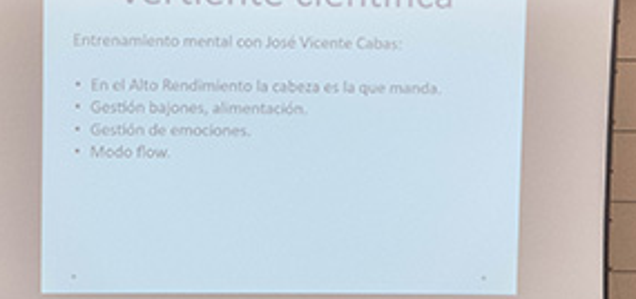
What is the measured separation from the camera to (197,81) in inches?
397

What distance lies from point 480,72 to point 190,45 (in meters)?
2.11

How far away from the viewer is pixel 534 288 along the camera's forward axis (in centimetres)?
1052

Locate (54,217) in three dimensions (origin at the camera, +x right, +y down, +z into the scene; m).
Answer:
(-1.90, 0.49, 10.02)

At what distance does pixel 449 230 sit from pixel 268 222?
4.38ft

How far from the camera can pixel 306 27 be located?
33.2 feet

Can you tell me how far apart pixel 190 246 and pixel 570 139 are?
2878 millimetres

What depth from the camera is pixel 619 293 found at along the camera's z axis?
10941mm

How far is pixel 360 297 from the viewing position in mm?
10364

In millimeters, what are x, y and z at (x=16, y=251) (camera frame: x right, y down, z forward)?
(-2180, 731, 10026)

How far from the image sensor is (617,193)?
427 inches

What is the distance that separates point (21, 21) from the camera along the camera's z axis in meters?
9.92

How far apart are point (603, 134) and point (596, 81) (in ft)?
1.29

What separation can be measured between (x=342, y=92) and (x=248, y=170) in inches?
34.6

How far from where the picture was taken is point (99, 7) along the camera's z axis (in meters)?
9.98

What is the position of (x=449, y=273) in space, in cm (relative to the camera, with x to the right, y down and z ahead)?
(97, 91, 1044)

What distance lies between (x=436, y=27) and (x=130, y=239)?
268cm

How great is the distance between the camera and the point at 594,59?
10.4 m
